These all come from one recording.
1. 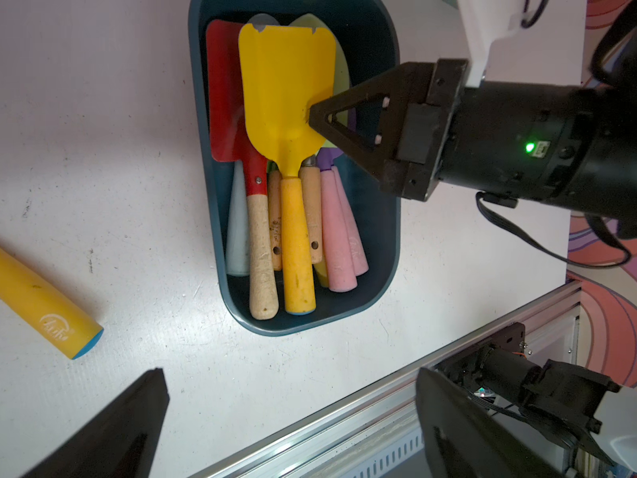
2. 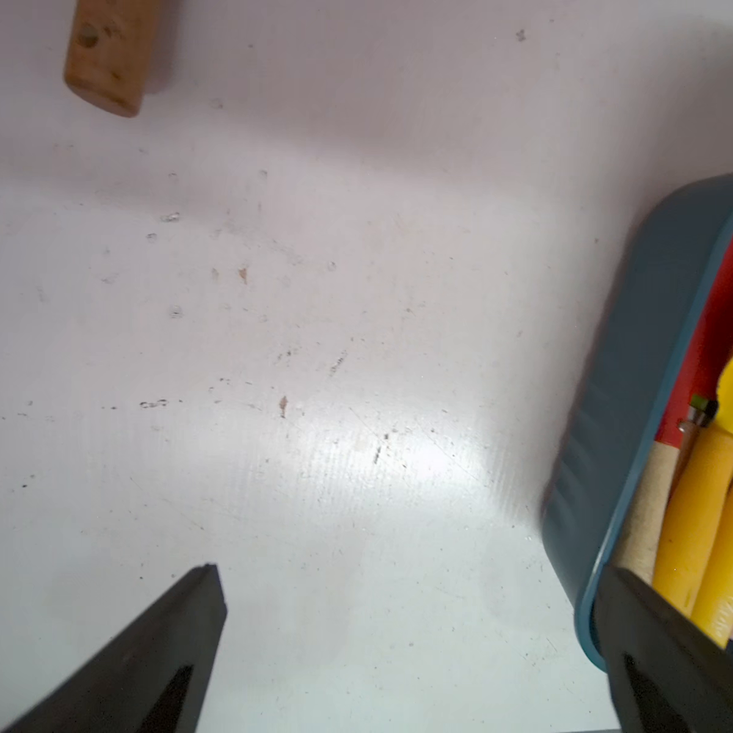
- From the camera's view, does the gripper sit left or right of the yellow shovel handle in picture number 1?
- Right.
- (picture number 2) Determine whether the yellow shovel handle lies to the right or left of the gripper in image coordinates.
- Right.
